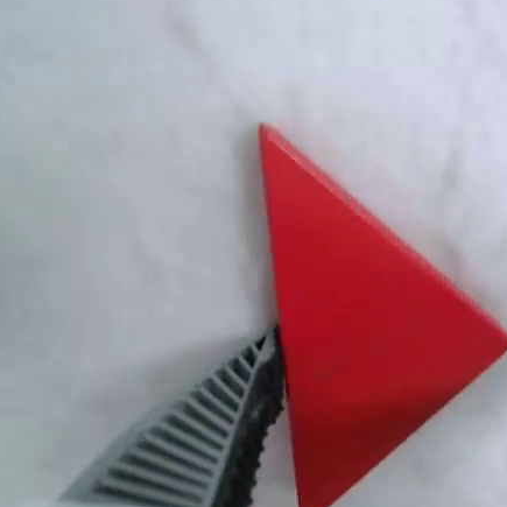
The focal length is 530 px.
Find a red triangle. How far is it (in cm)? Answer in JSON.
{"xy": [385, 340], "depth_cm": 10.9}
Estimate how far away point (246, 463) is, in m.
0.094
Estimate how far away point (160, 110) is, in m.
0.098
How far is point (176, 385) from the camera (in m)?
0.121
